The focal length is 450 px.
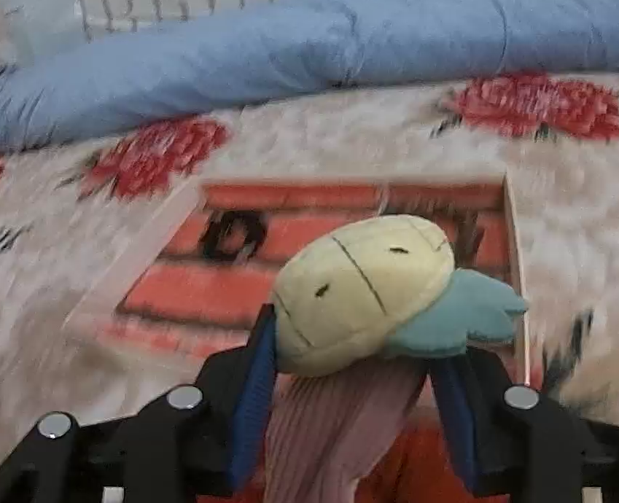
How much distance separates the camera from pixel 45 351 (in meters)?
0.34

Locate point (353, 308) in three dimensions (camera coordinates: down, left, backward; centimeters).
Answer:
(1.3, -1.0, -10.1)

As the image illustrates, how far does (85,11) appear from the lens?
1053 mm

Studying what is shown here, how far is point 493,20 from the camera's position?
0.61 m

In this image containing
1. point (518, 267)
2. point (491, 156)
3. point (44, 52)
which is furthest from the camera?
point (44, 52)

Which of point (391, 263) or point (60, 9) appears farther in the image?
point (60, 9)

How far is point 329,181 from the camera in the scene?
1.426 feet

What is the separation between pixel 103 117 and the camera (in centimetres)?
76.1

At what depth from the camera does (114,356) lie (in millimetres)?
309

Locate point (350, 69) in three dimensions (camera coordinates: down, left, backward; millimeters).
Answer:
(-289, -63, -673)

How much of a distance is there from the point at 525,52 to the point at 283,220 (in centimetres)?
48.8

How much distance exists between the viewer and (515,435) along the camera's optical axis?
0.07 meters

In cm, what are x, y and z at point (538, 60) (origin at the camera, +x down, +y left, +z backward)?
(-30.0, -36.4, -60.3)

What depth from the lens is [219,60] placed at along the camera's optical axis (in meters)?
0.70

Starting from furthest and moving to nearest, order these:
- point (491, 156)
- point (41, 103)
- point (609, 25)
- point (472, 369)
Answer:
point (41, 103) → point (609, 25) → point (491, 156) → point (472, 369)

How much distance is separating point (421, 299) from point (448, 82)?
0.66m

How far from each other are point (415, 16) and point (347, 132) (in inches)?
10.49

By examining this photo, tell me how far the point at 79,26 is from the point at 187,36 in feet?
1.94

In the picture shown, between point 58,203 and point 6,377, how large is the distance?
34.9 centimetres

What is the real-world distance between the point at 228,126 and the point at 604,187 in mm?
559

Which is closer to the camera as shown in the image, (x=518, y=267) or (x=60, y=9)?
(x=518, y=267)

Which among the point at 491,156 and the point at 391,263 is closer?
the point at 391,263

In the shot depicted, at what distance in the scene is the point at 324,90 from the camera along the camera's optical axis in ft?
2.33
